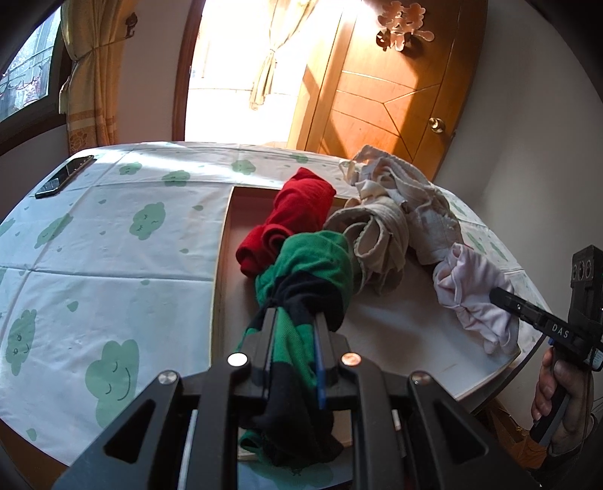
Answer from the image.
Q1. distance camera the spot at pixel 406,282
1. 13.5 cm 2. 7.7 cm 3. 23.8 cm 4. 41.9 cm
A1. 3

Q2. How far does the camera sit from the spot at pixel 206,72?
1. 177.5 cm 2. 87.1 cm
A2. 1

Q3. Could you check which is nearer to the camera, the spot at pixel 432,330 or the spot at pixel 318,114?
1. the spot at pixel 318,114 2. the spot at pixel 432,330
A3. 2

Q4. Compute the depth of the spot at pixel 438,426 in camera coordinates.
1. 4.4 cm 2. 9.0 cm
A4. 1

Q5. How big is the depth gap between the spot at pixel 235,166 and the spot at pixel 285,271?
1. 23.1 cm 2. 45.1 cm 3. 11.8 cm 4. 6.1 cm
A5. 1

